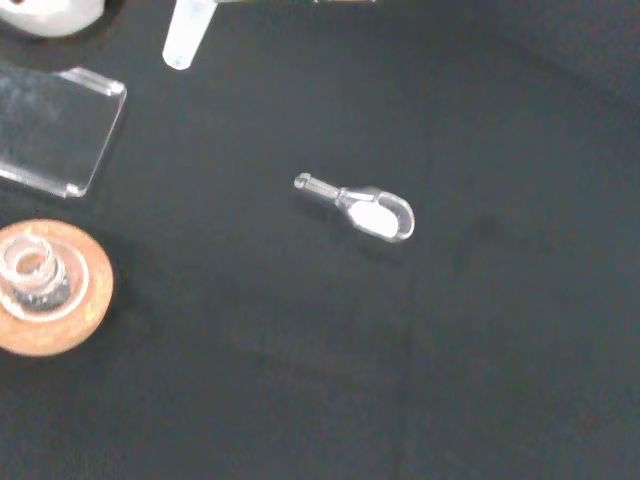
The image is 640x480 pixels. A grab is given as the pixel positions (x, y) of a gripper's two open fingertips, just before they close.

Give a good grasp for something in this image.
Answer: [[333, 183], [417, 230]]

